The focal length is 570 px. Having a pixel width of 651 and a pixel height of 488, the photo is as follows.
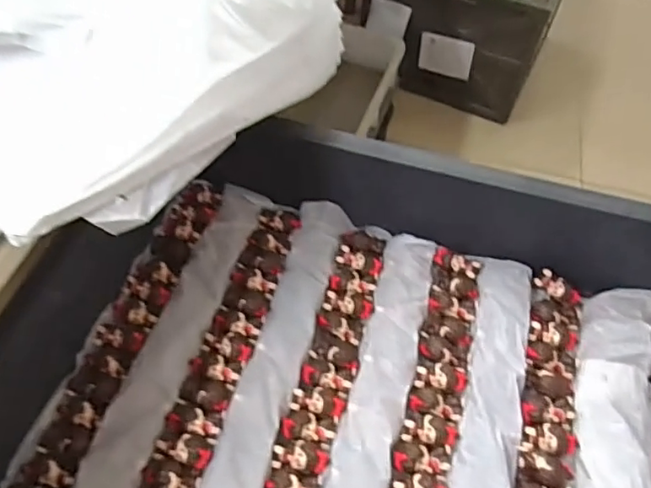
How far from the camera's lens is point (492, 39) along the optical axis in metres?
1.26

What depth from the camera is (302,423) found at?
0.47 m

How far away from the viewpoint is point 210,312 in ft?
1.69

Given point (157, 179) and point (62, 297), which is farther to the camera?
point (62, 297)

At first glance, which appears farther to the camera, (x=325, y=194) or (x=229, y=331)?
(x=325, y=194)

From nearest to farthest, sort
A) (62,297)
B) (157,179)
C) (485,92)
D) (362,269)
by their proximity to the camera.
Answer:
(157,179)
(62,297)
(362,269)
(485,92)

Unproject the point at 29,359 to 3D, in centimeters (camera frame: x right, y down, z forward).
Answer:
(-22.2, 8.6, 43.0)

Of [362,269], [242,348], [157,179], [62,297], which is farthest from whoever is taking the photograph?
[362,269]

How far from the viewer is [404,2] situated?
1303 mm

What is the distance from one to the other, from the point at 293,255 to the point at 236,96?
0.656 feet

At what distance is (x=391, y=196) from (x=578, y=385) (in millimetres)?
237

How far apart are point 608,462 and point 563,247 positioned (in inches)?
7.23

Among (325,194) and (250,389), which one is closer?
(250,389)

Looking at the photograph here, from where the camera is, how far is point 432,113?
1.37 m

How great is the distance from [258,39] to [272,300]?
0.24m

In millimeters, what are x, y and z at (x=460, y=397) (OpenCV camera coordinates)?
(115, 129, 494)

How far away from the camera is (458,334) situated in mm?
524

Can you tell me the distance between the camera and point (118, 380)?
1.599ft

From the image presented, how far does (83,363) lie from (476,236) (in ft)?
1.24

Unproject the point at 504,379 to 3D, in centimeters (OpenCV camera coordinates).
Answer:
(15.1, 11.3, 48.9)

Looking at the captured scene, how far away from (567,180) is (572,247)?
92.7 cm

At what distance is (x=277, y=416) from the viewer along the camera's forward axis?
46.6cm

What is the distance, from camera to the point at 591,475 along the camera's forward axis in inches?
18.03
